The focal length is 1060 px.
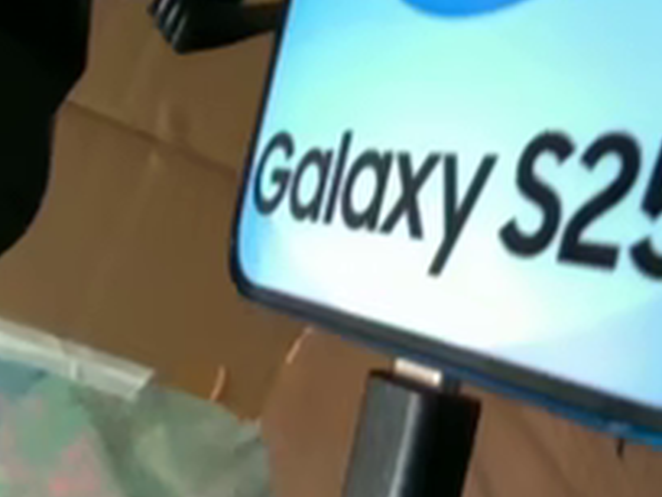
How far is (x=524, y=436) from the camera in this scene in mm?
557

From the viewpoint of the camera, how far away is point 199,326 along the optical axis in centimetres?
92.5

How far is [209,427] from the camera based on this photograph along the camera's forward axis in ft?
3.241

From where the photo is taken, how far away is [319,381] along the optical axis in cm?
85.4

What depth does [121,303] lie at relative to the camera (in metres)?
0.904

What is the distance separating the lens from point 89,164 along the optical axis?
0.845m

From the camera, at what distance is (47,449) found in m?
0.973

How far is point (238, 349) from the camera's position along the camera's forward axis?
941 millimetres

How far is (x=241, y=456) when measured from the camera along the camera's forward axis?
1.009 metres

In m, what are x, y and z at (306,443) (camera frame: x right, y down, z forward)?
(-0.019, 0.157, 0.837)
